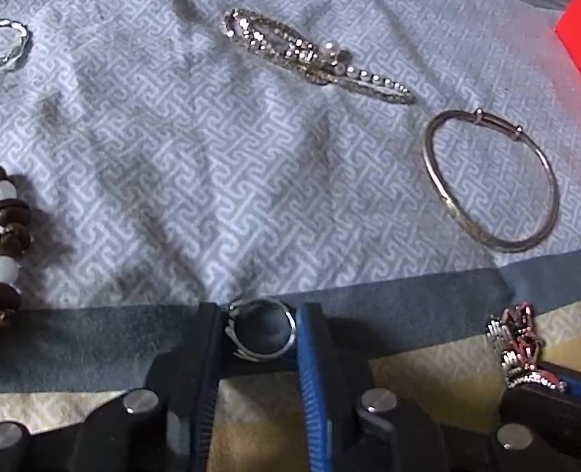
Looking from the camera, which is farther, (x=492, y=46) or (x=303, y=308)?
(x=492, y=46)

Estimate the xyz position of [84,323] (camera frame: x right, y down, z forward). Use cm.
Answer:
(-5.4, 2.4, 10.9)

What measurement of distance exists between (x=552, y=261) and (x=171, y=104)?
0.164 meters

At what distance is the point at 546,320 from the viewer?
15.1 centimetres

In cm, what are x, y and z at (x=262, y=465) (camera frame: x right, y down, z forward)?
(-0.6, 5.9, 10.5)

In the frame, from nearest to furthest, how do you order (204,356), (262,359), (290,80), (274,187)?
(204,356) → (262,359) → (274,187) → (290,80)

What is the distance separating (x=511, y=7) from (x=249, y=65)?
207mm

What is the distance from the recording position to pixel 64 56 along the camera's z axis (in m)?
0.151

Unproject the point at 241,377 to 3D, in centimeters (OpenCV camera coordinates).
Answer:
(-1.3, 3.8, 11.6)

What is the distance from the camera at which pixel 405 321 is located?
137mm

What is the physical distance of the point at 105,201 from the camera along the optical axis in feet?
0.416

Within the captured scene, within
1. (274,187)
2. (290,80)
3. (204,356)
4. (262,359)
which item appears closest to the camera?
(204,356)

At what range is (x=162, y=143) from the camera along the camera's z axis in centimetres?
14.4

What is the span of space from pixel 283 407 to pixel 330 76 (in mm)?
133

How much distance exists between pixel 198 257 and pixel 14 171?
0.219 feet

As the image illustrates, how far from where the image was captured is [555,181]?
0.184m

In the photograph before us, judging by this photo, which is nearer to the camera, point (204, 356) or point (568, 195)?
point (204, 356)

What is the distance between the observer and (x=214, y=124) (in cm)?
15.4

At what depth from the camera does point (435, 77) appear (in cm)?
19.8

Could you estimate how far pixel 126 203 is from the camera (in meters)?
0.129

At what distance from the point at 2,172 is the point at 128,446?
0.317ft

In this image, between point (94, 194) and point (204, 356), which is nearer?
point (204, 356)

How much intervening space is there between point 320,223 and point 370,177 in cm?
3.1
